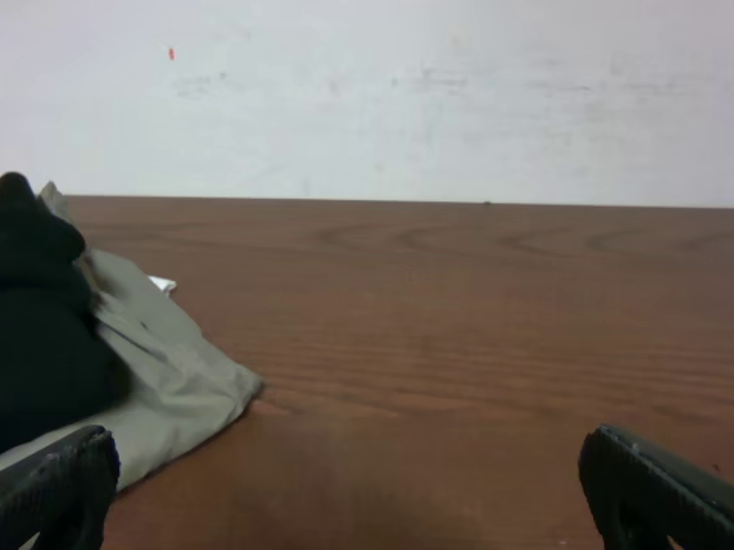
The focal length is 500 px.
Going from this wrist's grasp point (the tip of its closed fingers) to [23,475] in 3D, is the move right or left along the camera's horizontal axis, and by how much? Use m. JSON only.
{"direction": "left", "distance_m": 0.045}

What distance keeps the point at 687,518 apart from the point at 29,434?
0.283m

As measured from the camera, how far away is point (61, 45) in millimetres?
543

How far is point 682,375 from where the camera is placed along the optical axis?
36.2cm

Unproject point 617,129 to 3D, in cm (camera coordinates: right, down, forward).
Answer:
(28.7, -16.8, 57.7)

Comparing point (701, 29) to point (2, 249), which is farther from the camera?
point (701, 29)

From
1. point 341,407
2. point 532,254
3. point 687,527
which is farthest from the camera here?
point 532,254

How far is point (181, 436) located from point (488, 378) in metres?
0.208

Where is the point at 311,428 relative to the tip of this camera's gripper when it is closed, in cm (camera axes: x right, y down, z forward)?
(-3.1, 6.3, 21.5)

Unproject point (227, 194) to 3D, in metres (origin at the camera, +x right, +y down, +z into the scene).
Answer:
(-0.178, -0.102, 0.627)

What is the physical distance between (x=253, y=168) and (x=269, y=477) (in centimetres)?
42.0

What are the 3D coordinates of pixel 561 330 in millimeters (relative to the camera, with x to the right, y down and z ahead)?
(156, 45, 403)

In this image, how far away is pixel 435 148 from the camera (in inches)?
23.25

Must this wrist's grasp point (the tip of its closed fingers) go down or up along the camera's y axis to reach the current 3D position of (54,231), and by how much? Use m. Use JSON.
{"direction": "up", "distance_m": 0.061}

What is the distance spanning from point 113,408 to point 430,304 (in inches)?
10.09

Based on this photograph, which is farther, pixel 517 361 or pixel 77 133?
pixel 77 133

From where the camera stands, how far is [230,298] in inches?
17.07

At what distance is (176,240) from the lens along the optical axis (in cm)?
52.7

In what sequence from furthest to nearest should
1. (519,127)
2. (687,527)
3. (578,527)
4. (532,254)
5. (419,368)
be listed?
(519,127) > (532,254) > (419,368) > (578,527) > (687,527)

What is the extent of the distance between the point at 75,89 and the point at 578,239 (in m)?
0.597

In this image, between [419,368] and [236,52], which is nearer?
[419,368]

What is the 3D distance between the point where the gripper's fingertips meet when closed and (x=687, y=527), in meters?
0.055

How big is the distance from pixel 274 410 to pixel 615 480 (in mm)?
265

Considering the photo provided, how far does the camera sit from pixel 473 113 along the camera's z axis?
22.41 inches

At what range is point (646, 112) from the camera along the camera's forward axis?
0.566 metres

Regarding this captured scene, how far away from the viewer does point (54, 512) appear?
74 mm

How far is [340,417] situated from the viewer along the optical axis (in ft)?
1.045
